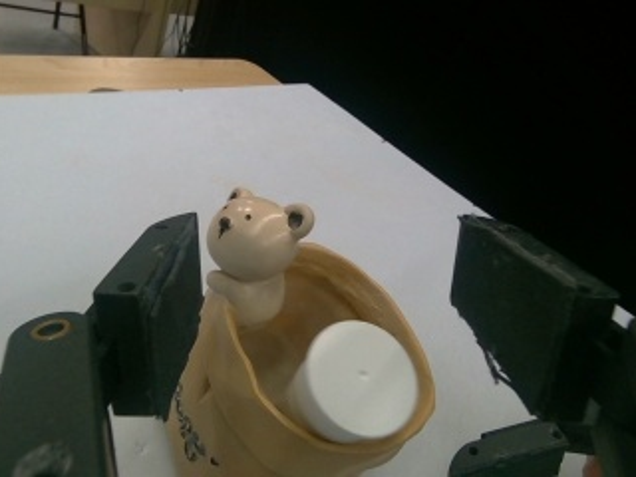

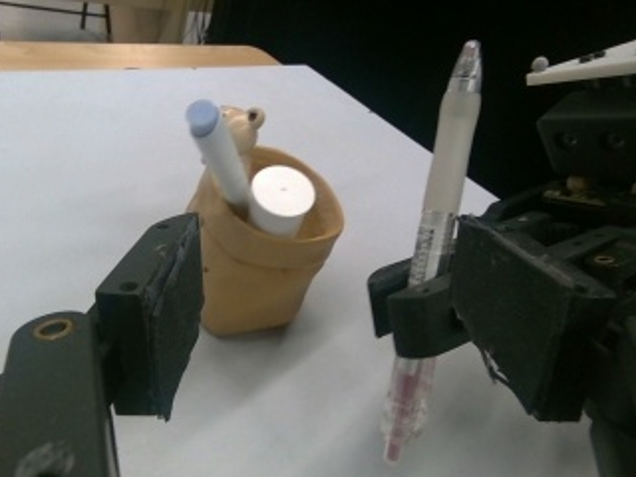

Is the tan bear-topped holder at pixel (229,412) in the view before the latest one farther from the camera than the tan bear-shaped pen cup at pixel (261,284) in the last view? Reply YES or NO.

NO

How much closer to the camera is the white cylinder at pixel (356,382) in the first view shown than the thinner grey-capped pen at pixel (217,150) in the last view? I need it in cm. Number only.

5

